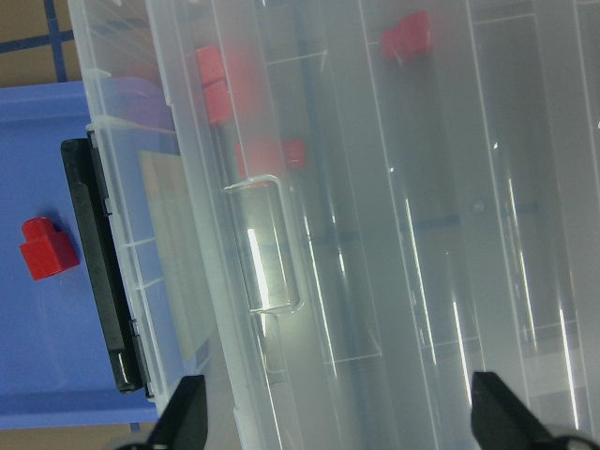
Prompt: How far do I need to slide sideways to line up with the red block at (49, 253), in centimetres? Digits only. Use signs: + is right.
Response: -25.2

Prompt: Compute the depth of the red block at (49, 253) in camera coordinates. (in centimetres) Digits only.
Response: 40.7

